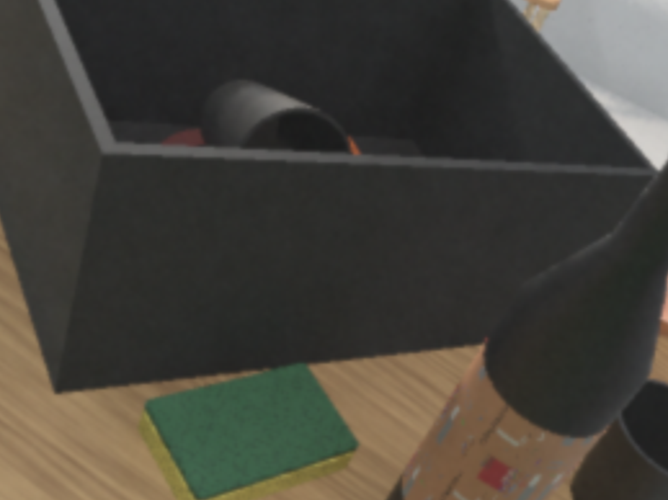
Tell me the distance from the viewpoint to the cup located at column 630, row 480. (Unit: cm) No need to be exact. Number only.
53
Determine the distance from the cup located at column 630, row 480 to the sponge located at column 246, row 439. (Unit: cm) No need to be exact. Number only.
24
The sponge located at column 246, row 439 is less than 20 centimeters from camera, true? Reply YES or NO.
NO.
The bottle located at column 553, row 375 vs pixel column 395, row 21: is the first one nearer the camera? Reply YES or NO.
YES.
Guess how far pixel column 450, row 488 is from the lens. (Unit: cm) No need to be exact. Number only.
46
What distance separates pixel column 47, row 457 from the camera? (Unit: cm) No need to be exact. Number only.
50
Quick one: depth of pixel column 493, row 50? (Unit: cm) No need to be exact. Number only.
76
